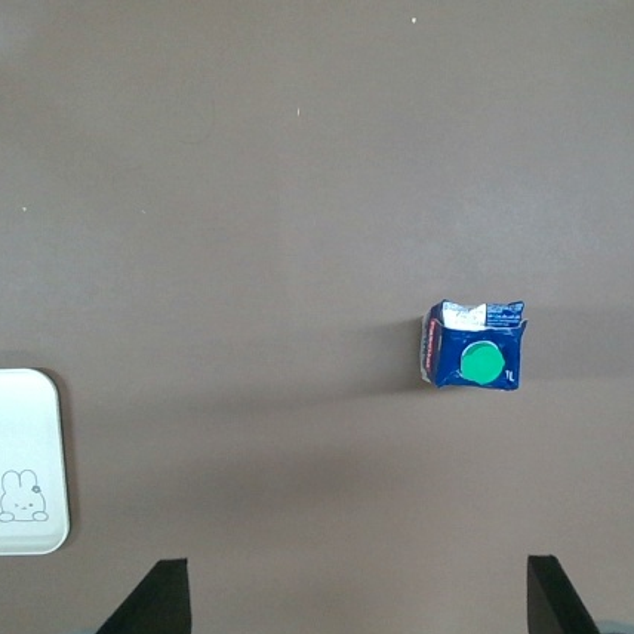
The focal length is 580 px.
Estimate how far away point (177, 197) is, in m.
0.635
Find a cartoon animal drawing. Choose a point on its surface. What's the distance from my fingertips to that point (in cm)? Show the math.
Where the fingertips would meet: pixel (358, 566), depth ~ 16.4 cm
Cartoon animal drawing: pixel (22, 499), depth ~ 66.4 cm
Forward = object depth - fingertip depth = 66.4 - 16.4 = 50.0 cm
Right of the fingertips ~ -42.6 cm
Down from the fingertips ~ 10.7 cm
Distance = sqrt(forward**2 + right**2 + down**2) = sqrt(50.0**2 + (-42.6)**2 + 10.7**2) = 66.6 cm
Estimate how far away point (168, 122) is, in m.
0.627
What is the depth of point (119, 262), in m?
0.643
